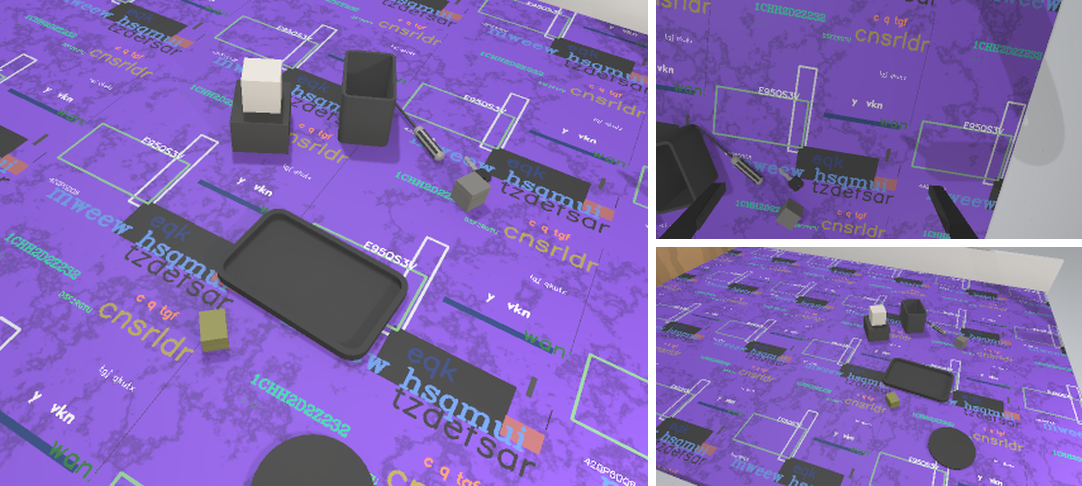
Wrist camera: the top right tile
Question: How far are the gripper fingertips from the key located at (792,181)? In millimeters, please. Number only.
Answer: 358

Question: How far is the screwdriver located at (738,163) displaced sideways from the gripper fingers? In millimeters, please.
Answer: 158 to the left

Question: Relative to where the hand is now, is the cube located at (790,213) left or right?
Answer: left

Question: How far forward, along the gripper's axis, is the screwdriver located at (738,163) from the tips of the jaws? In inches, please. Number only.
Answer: 12

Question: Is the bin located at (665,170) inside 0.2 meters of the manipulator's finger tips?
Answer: No

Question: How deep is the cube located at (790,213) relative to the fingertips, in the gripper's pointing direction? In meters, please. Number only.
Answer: 0.28

